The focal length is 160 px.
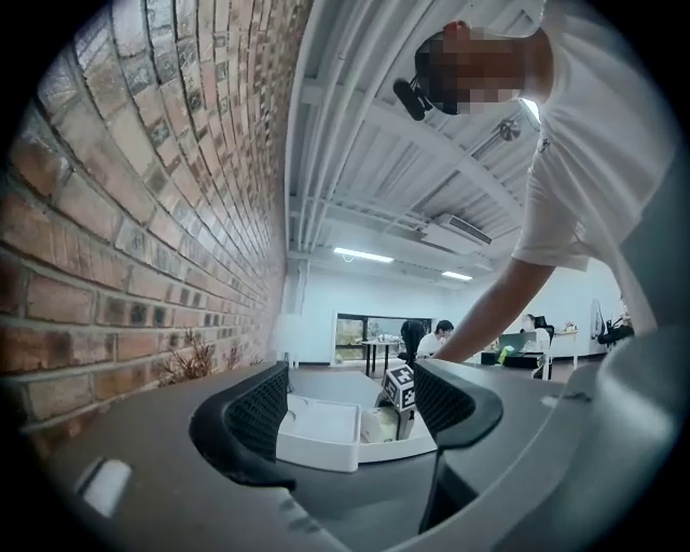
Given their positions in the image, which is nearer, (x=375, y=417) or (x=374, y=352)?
(x=375, y=417)

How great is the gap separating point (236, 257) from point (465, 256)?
13.937 ft

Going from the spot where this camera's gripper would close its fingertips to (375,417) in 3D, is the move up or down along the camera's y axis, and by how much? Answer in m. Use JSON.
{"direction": "down", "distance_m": 0.313}

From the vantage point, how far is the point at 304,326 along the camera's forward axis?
2.435 feet

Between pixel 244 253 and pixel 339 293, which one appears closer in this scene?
pixel 244 253

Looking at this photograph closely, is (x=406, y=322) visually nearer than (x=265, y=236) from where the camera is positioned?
No

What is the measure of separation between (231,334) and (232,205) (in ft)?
2.104

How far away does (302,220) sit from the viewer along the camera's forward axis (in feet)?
7.513

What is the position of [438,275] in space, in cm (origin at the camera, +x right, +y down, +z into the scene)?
(257.1, -7.8, 430.2)

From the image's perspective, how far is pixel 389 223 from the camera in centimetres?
246.7

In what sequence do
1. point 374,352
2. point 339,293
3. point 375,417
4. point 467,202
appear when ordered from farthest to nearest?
point 339,293 > point 374,352 > point 467,202 > point 375,417

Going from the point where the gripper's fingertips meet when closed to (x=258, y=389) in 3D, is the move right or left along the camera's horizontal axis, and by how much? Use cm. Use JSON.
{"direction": "left", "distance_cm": 5.5}

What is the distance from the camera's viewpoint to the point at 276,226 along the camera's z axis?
161.6 centimetres

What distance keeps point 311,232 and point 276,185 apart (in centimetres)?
156.1

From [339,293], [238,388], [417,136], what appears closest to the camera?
[238,388]

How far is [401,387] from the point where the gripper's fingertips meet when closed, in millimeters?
297

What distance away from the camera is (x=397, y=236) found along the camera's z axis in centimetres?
277.0

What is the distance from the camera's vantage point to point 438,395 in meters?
0.075

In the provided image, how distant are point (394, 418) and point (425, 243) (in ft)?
10.362

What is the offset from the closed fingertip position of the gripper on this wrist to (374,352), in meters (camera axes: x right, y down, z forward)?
(0.577, 1.586, 3.287)

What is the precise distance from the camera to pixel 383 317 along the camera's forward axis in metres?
4.179

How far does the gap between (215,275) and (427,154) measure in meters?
2.264

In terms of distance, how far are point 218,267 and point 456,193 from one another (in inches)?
111.81

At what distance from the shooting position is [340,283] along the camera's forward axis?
13.522ft

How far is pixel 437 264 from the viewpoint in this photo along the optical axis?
3.923 metres

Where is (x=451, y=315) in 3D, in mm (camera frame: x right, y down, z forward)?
(3172, 1148, 4467)

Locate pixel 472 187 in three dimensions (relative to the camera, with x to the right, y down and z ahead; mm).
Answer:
(1775, -1303, 1803)
